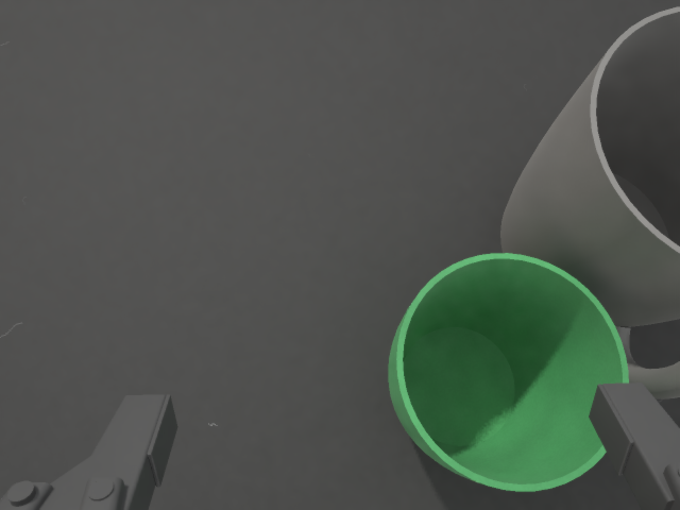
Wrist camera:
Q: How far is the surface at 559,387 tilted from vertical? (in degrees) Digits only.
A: 9
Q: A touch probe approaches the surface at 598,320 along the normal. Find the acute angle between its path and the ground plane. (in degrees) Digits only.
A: 2
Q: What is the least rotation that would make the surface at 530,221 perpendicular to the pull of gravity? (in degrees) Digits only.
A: 87
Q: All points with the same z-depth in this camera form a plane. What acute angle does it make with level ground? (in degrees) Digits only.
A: 18
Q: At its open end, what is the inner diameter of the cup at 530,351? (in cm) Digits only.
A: 6.7
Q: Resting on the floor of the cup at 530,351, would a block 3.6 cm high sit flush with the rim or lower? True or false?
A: True.
